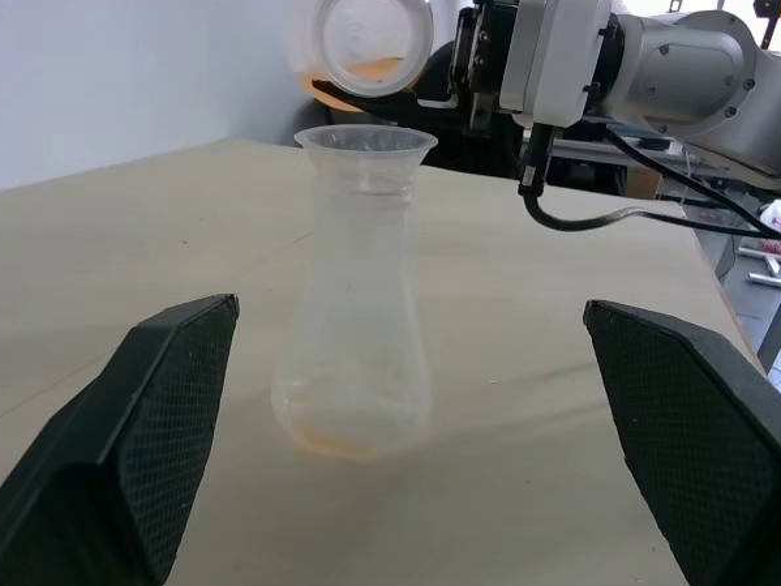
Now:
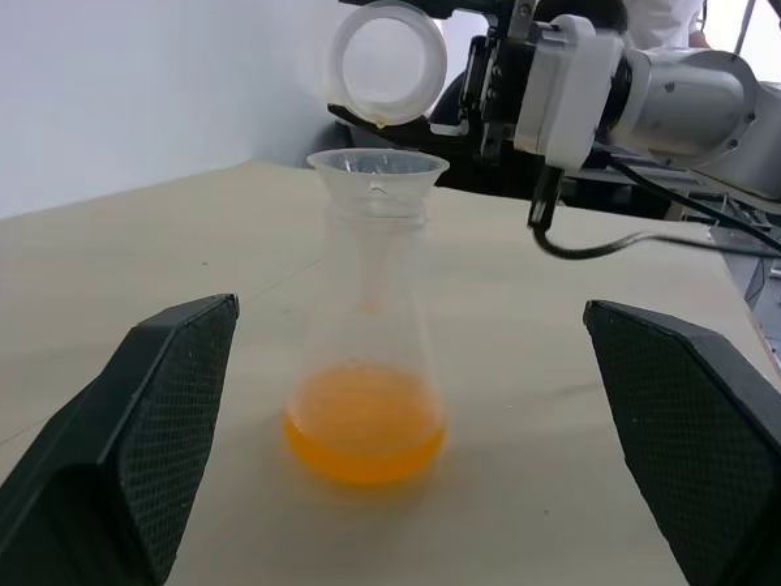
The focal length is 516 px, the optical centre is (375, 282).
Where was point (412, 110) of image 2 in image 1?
[404, 90]
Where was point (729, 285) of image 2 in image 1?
[704, 264]
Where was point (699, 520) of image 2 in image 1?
on the gripper
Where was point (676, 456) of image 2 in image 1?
on the gripper
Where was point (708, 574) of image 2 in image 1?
on the gripper
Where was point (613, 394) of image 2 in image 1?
on the gripper
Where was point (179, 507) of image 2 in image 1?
on the gripper
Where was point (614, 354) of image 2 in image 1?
on the gripper
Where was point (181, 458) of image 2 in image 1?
on the gripper
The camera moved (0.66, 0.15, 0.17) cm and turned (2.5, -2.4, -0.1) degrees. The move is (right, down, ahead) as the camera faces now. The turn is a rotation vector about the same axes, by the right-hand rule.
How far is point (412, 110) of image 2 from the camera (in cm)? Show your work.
In image 1: (404, 90)
Lens distortion: small
With the camera's turn undone = (404, 90) rotated by (-2.5, 2.4, 0.1) degrees = (425, 115)
Disparity in x = 425 − 412 = 13 px
Pixels from centre = 425 − 375 = 50 px
Depth = (focal length × move right − pixels from centre × move ahead) ÷ disparity = (516 × 0.66 − 50 × 0.17) ÷ 13 = (340.56 − 8.5) ÷ 13 = 332.06 ÷ 13 = 25.5 cm
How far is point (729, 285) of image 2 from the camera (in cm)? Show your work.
In image 1: (704, 264)
Lens distortion: small
With the camera's turn undone = (704, 264) rotated by (-2.5, 2.4, 0.1) degrees = (735, 287)
Disparity in x = 735 − 729 = 6 px, too small to triangulate
Depth ≈ 54.3 cm
